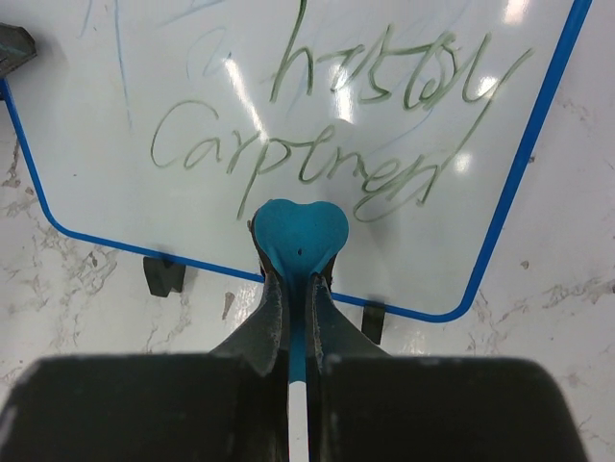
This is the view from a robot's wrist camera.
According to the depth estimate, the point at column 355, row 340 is 8.5 cm from the camera.
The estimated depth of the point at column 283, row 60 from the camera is 17.7 cm.
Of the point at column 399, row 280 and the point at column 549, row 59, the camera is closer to the point at column 549, row 59.
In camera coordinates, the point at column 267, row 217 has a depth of 14.0 cm.
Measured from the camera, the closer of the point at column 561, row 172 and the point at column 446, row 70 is the point at column 446, row 70.
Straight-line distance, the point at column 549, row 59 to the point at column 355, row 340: 14.3 cm.
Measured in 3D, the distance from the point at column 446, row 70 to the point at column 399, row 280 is 11.5 cm.
